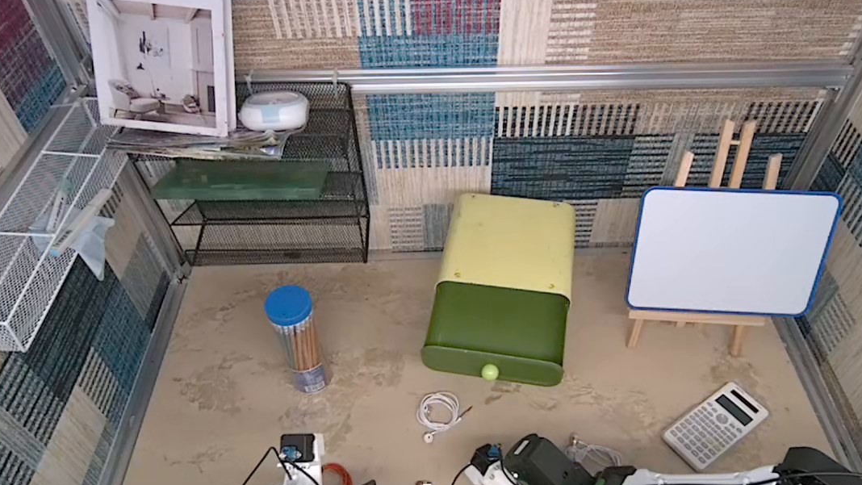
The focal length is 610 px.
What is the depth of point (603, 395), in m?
1.025
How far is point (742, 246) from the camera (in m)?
0.959
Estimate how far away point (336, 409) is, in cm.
101.1
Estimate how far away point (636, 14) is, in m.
0.908
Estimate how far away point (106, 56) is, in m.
0.810
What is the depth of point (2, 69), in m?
0.792
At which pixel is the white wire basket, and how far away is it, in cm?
(59, 215), 80.2 cm
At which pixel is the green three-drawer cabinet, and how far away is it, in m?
(500, 307), 0.916 m
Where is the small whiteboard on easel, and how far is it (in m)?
(737, 253), 0.956 m
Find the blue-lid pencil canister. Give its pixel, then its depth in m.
(290, 308), 0.890 m
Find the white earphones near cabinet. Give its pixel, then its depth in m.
(437, 410), 1.004 m
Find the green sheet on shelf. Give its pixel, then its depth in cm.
(192, 181), 100.2 cm
